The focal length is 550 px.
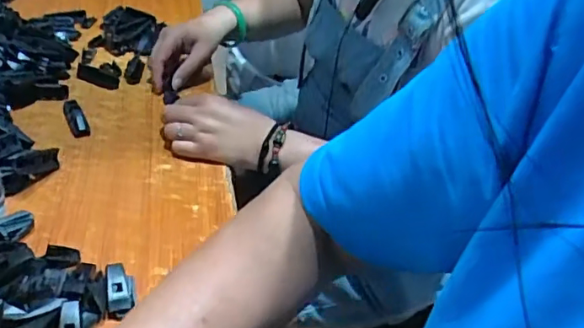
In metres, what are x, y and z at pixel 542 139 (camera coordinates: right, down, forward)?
(0.098, -0.011, 0.232)

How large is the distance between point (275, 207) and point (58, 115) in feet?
1.363

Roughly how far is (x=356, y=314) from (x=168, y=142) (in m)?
0.307

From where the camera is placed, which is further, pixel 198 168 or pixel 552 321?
pixel 198 168

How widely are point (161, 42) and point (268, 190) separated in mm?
458

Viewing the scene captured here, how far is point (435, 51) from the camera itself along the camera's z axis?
0.590m

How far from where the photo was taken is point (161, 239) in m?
0.515

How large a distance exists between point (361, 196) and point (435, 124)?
6.4 centimetres

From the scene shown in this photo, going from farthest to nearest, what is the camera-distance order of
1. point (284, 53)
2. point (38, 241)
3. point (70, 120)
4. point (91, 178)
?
point (284, 53) → point (70, 120) → point (91, 178) → point (38, 241)

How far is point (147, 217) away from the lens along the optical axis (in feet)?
1.771

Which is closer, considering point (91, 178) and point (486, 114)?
point (486, 114)

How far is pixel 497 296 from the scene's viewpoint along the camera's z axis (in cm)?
24.9

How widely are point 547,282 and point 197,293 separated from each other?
0.184m

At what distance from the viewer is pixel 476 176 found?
26.0 centimetres

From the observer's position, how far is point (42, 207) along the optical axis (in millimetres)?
524

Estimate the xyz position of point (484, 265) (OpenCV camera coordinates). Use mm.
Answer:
(82, 43, 255)

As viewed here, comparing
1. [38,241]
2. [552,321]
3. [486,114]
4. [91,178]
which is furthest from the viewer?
[91,178]

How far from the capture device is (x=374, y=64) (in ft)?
2.179

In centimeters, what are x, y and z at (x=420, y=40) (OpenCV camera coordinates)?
(13.1, -13.0, 58.3)

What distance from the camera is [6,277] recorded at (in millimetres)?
440

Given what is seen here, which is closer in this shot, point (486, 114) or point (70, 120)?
point (486, 114)

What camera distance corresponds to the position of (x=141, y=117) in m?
0.678

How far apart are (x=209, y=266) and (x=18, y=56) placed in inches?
20.57
